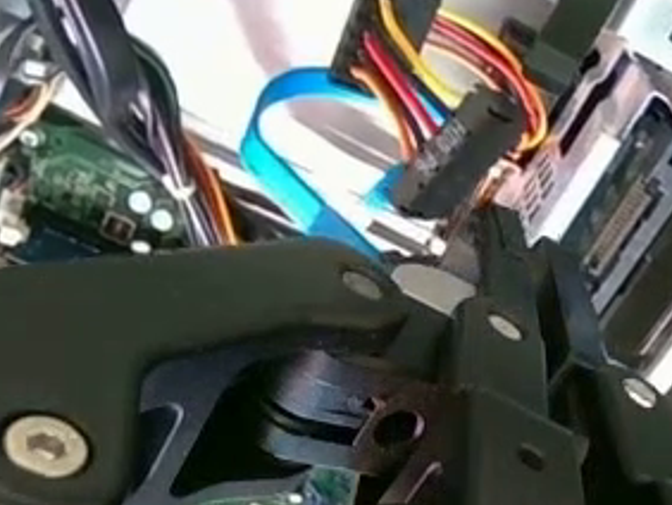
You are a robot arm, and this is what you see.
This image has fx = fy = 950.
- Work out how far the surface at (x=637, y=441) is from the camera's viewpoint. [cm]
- Roughly 11.5cm from the viewpoint.
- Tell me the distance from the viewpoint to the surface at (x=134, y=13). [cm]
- 34.4cm from the camera.
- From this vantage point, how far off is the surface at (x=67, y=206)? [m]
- Close to 0.362m.
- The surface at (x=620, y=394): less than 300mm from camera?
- Yep
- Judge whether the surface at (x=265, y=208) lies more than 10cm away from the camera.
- Yep
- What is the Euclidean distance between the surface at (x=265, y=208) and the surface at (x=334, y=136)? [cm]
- Best guess: 5.0cm.
